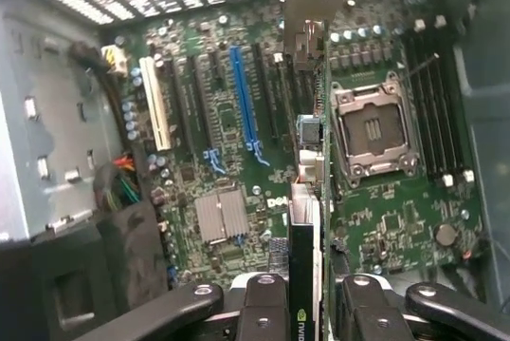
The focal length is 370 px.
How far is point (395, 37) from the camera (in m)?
0.359
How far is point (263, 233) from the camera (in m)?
0.358
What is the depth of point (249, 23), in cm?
35.6
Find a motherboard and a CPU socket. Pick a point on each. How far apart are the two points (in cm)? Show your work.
Motherboard: at (215, 97), depth ≈ 35.5 cm
CPU socket: at (373, 122), depth ≈ 35.8 cm
Gap in the image plane ≈ 15.2 cm
Depth gap = 35.8 - 35.5 = 0.3 cm
Total distance = sqrt(gap in the image plane^2 + depth gap^2) = sqrt(15.2^2 + 0.3^2) = 15.2 cm
